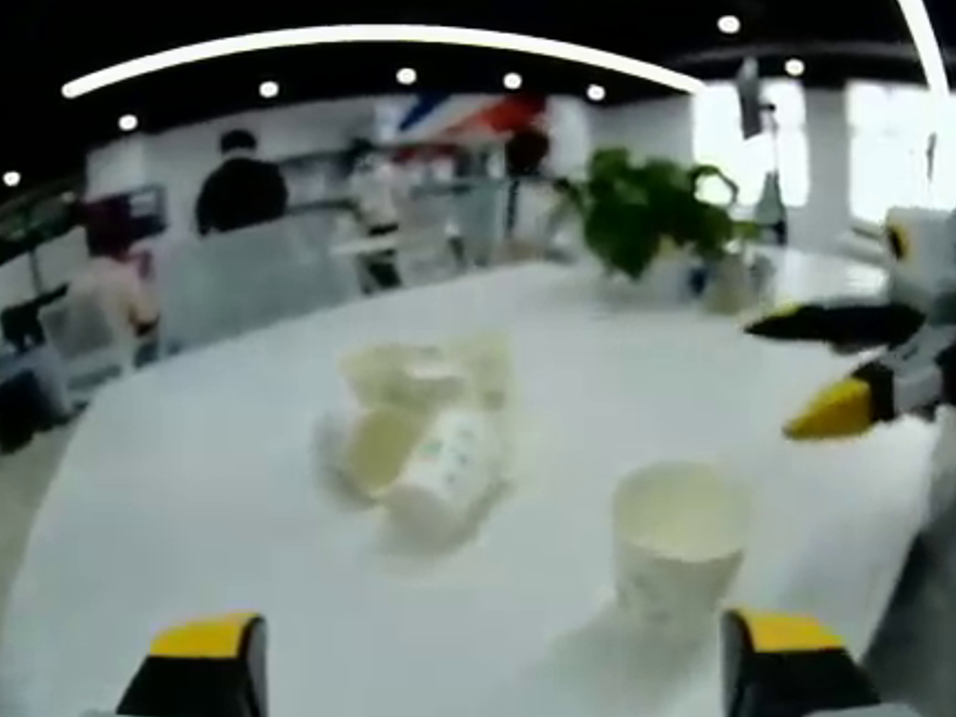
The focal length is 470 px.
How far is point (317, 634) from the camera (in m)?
0.250
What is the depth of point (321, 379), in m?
0.650
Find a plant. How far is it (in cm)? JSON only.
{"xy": [642, 206], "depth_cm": 70.3}
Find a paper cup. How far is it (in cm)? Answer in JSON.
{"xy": [450, 476], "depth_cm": 30.5}
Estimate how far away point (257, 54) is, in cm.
344.2
